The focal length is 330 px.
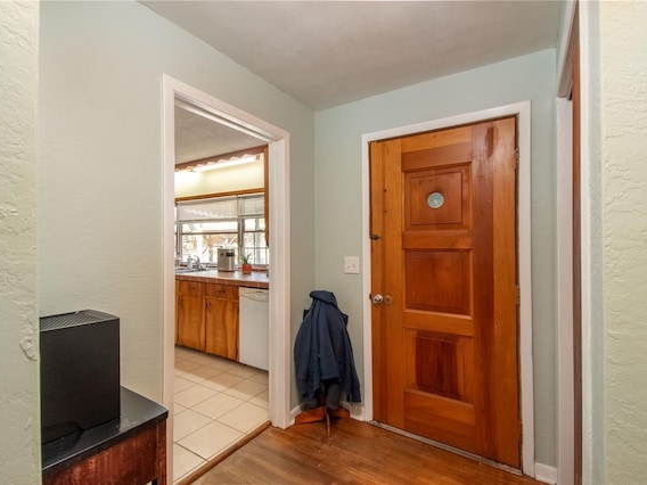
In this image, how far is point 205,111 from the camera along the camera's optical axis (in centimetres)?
172

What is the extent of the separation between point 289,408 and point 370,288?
1.00 m

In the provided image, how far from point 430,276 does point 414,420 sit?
94 cm

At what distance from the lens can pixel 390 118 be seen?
7.24 ft

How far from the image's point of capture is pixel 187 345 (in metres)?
3.73

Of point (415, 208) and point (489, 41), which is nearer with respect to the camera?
point (489, 41)

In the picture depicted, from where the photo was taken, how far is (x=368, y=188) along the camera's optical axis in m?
2.26

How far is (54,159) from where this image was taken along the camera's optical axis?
1.15 m

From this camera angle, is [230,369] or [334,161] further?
[230,369]

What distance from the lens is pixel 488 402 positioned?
189 centimetres

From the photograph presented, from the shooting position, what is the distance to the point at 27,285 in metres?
0.52

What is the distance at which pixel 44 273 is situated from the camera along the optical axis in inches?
44.1

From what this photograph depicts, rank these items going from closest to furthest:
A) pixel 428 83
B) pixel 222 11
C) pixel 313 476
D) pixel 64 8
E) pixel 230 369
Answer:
pixel 64 8, pixel 222 11, pixel 313 476, pixel 428 83, pixel 230 369

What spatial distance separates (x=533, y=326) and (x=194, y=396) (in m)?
2.50

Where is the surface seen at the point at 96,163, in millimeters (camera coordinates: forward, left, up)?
(1264, 891, 310)

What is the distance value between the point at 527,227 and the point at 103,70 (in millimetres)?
2136

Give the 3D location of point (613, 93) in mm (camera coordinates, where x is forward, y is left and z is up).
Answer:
(663, -584, 300)

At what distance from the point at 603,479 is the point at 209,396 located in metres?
2.60

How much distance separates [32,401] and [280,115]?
201cm

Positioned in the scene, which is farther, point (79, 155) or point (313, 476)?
point (313, 476)

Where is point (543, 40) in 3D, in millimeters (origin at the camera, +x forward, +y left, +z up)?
(1669, -1120, 1029)

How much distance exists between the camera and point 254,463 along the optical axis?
6.04ft

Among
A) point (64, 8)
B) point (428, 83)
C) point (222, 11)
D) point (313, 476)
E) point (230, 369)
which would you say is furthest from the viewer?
point (230, 369)
